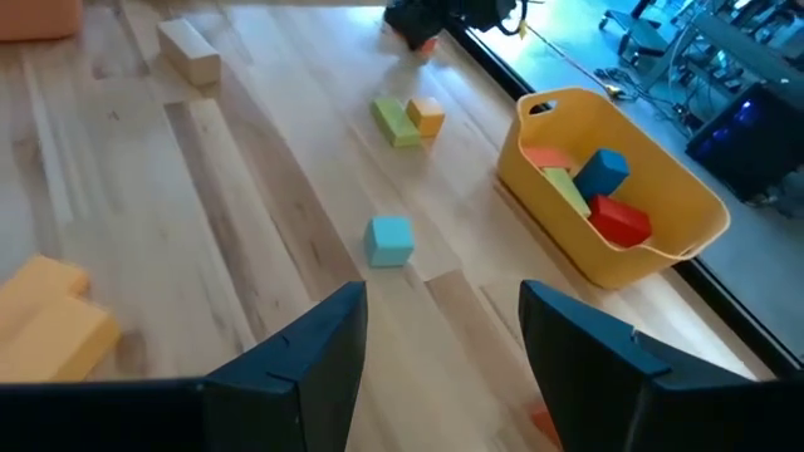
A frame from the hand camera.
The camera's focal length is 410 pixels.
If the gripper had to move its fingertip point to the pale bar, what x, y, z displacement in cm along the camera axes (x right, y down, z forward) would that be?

(-20.9, -17.7, 25.7)

